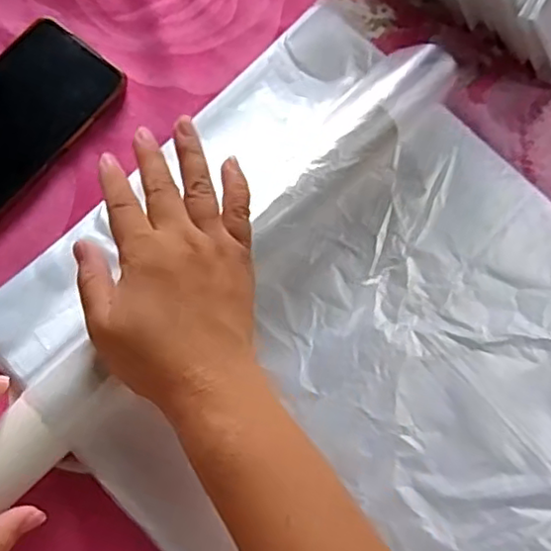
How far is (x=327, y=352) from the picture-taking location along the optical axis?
0.38m

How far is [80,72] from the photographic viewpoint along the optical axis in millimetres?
390

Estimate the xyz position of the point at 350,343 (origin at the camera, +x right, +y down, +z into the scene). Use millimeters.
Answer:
(38, 40, 388)

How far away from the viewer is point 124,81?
0.40 metres

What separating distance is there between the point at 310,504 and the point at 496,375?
0.571 feet

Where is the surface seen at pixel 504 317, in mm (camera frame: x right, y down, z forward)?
(126, 25, 413)

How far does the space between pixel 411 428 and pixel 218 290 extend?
0.484ft

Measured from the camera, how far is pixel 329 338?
38.6 cm

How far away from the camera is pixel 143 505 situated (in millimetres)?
342

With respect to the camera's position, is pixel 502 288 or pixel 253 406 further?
pixel 502 288

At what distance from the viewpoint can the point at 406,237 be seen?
0.41 m

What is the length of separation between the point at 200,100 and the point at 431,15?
0.16m

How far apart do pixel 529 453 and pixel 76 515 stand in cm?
25.5

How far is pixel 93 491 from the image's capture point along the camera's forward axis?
343 millimetres

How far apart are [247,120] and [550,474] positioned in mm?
264

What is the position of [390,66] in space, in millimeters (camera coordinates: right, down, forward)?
(63, -127, 416)

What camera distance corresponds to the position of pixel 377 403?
384 mm

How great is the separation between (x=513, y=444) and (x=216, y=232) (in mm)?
208

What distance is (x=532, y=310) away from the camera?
1.369 feet
